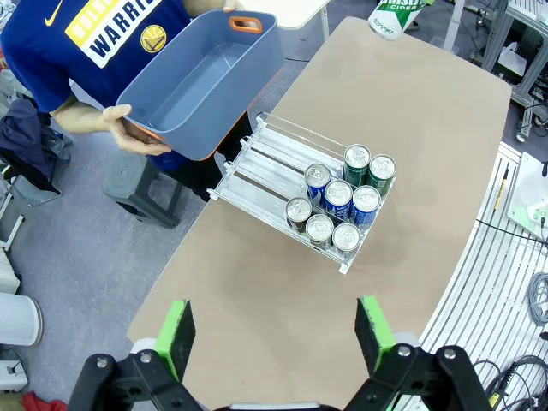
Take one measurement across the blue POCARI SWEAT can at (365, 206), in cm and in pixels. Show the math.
Real size: about 4.7 cm
Edge pixels: (352, 205), (377, 208)
Size in the image = sqrt((377 - 352)^2 + (208 - 205)^2) = 25 px
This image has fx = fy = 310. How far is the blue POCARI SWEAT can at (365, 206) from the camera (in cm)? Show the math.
Distance from the camera = focal length * real size / size in the image = 310 * 4.7 / 25 = 58.3 cm
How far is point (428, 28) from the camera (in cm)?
191.7
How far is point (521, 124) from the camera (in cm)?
138.3
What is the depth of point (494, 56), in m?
1.338
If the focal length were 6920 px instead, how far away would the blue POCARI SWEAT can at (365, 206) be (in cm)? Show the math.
Distance from the camera = focal length * real size / size in the image = 6920 * 4.7 / 25 = 1301.0 cm
